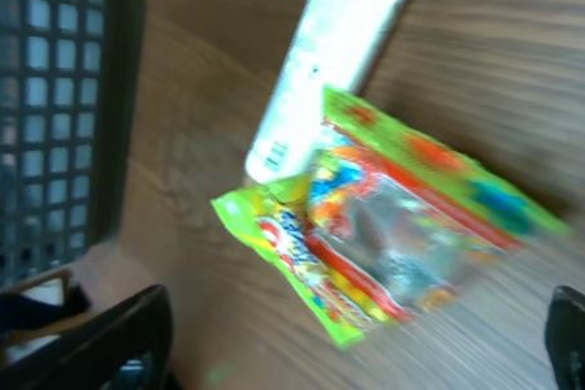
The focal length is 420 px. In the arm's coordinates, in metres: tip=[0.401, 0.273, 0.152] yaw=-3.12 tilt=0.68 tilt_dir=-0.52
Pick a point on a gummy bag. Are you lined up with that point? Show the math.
Gummy bag: pixel (401, 228)
Spot straight below the gripper: (519, 202)
Offset right in the image: about -0.055 m
Offset up in the image: about -0.017 m
Image right, in the arm's axes = (cos(yaw), sin(yaw)) = (cos(-3.12), sin(-3.12)) = (-1.000, -0.022)
Image up, in the arm's axes = (-sin(yaw), cos(yaw)) = (0.022, -1.000)
Move = offset right * image right + offset up * image up = -0.055 * (-1.000, -0.022) + (-0.017) * (0.022, -1.000) = (0.055, 0.018) m
Goal = tip + move = (0.401, 0.273) + (0.055, 0.018) = (0.456, 0.291) m
Length of the move = sqrt(0.055^2 + 0.018^2) = 0.058 m
Lined up (within 0.02 m)? 0.058 >= 0.02, so no
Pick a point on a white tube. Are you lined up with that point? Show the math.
White tube: pixel (342, 40)
Spot straight below the gripper: (519, 202)
Offset right in the image: about -0.109 m
Offset up in the image: about 0.088 m
Image right, in the arm's axes = (cos(yaw), sin(yaw)) = (cos(-3.12), sin(-3.12)) = (-1.000, -0.022)
Image up, in the arm's axes = (-sin(yaw), cos(yaw)) = (0.022, -1.000)
Move = offset right * image right + offset up * image up = -0.109 * (-1.000, -0.022) + 0.088 * (0.022, -1.000) = (0.111, -0.086) m
Goal = tip + move = (0.401, 0.273) + (0.111, -0.086) = (0.512, 0.187) m
Length of the move = sqrt(0.111^2 + (-0.086)^2) = 0.140 m
Lined up (within 0.02 m)? 0.140 >= 0.02, so no
